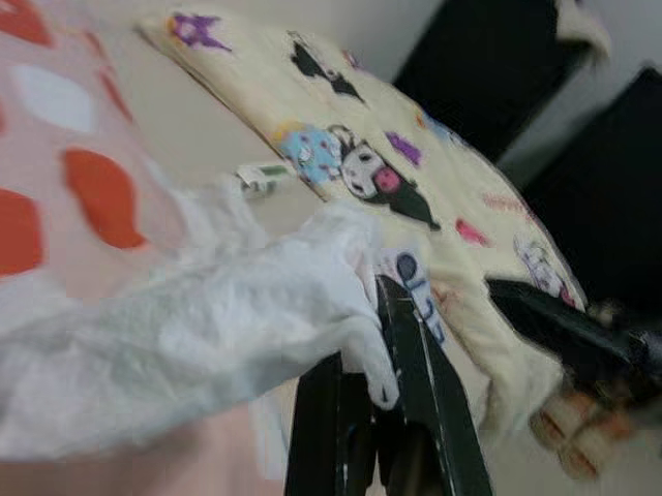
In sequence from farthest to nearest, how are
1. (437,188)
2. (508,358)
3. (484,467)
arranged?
(437,188) → (508,358) → (484,467)

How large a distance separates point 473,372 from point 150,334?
0.62m

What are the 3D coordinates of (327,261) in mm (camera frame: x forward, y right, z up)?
(79, -2, -3)

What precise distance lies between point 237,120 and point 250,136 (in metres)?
0.05

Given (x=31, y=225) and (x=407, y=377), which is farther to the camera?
(x=31, y=225)

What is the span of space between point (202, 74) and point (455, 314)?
60.4 centimetres

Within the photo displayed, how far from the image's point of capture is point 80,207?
0.622ft

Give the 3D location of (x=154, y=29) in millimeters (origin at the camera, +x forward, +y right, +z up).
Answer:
(778, -338, 405)

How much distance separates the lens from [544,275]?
92.7 centimetres

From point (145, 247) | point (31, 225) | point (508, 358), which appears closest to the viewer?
point (31, 225)

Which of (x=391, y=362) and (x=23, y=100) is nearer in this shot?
(x=391, y=362)

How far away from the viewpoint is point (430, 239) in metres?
0.74

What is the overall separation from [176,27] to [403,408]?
88.5 centimetres

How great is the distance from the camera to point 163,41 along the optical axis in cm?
77.3

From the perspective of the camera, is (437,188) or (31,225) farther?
(437,188)

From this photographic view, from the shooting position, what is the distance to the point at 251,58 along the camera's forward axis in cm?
83.4

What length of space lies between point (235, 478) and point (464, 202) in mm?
896

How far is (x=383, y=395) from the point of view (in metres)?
0.07

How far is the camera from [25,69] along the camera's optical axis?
0.22 m

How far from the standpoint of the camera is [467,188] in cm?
103.6

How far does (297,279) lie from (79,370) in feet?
0.14

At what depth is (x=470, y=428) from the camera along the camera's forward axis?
0.07 meters

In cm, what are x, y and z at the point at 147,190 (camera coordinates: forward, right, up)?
(24.4, -11.0, 3.2)
